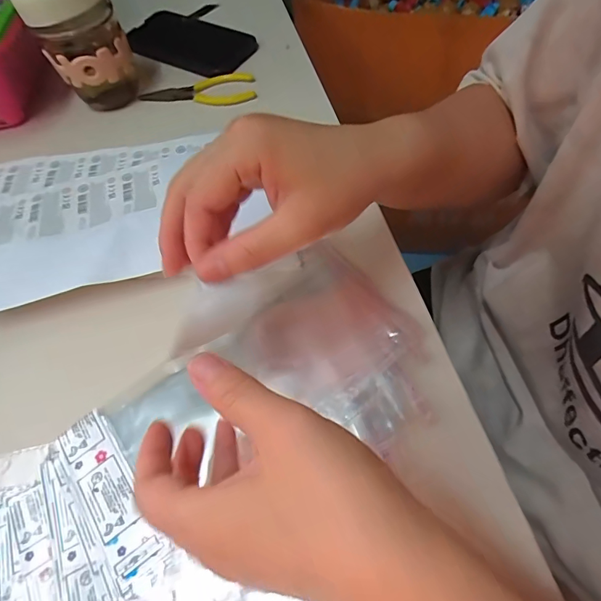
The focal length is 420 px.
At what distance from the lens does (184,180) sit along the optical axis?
22.3 centimetres

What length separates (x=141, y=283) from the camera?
1.088 feet

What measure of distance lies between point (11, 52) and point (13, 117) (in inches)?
3.20

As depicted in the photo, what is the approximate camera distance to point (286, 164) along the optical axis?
0.670 feet

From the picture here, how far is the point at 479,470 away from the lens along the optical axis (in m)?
0.268

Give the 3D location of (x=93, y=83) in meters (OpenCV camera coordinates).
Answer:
(-0.214, -0.224, 0.430)

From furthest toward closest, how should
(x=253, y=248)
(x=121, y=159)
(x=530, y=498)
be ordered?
(x=121, y=159), (x=530, y=498), (x=253, y=248)

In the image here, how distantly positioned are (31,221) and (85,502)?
23.5 cm

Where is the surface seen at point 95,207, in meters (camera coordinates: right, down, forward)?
(-0.179, -0.082, 0.367)

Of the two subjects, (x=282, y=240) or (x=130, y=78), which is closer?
(x=282, y=240)

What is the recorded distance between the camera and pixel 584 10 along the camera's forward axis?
0.803ft

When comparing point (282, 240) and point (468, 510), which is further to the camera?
point (468, 510)

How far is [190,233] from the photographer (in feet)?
0.709

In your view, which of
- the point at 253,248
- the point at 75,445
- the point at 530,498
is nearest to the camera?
the point at 253,248

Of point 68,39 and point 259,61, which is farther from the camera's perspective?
point 259,61

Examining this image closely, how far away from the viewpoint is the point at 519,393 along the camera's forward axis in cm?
33.6

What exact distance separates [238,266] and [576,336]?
21.4 cm

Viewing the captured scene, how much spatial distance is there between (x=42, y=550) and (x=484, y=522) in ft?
0.859

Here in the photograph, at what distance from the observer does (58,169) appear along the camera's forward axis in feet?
1.300

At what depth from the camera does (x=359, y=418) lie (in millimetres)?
276

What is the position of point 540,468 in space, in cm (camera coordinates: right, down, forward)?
(17.9, 12.5, 31.8)

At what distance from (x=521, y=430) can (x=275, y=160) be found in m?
0.272
